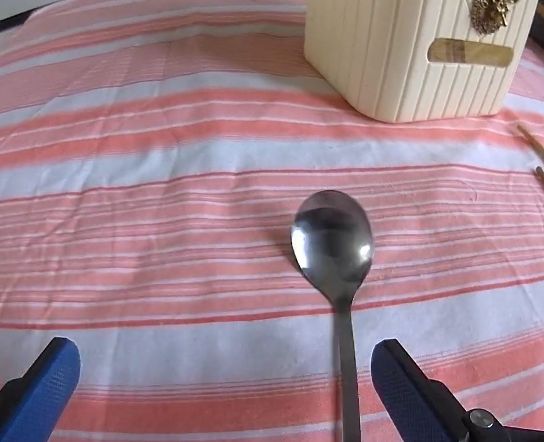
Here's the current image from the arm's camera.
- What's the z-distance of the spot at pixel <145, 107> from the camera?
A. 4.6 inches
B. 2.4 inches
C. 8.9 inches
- C. 8.9 inches
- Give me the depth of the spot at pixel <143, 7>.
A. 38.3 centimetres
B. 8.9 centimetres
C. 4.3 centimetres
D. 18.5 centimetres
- A. 38.3 centimetres
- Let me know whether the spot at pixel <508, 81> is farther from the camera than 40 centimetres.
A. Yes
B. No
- B. No
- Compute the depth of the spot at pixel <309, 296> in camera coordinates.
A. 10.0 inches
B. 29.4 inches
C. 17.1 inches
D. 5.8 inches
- D. 5.8 inches
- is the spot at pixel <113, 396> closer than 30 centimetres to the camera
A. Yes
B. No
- A. Yes
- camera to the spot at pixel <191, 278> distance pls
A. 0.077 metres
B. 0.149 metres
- B. 0.149 metres
